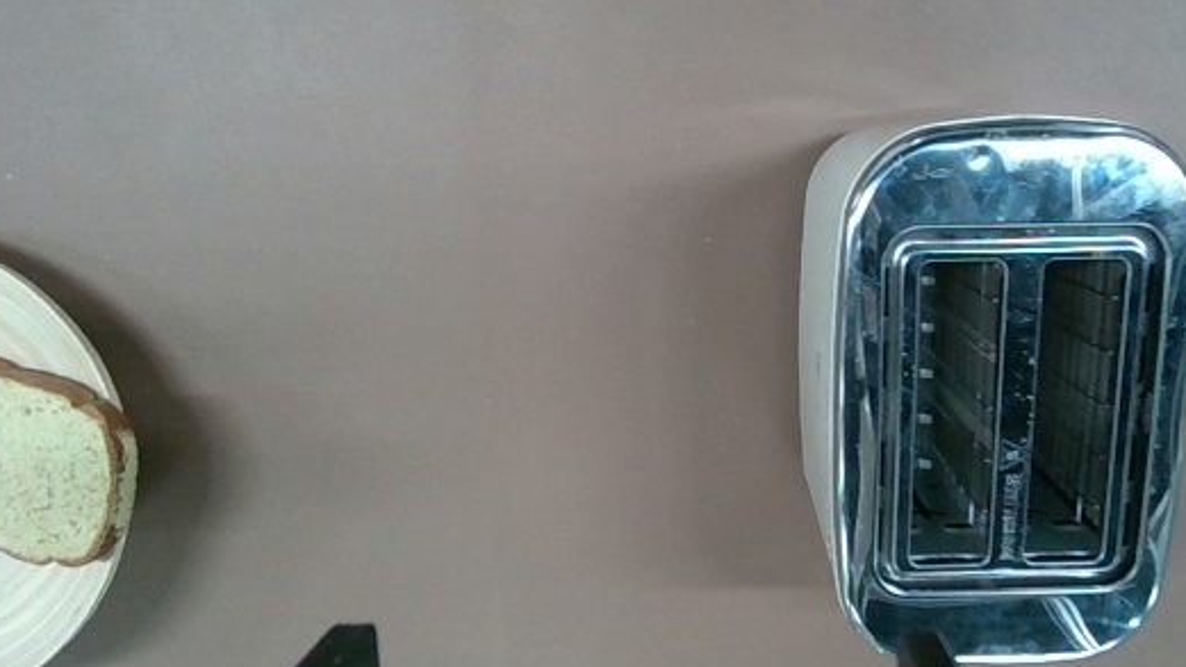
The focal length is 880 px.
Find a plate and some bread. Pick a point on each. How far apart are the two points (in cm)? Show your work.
Plate: pixel (28, 608), depth ≈ 57.5 cm
Bread: pixel (53, 449), depth ≈ 53.2 cm
Difference in the image plane ≈ 12.1 cm
Depth difference = 57.5 - 53.2 = 4.3 cm
Straight-line distance = sqrt(difference in the image plane^2 + depth difference^2) = sqrt(12.1^2 + 4.3^2) = 12.8 cm
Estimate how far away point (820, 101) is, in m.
0.526
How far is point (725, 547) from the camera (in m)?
0.590
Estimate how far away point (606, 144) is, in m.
0.532
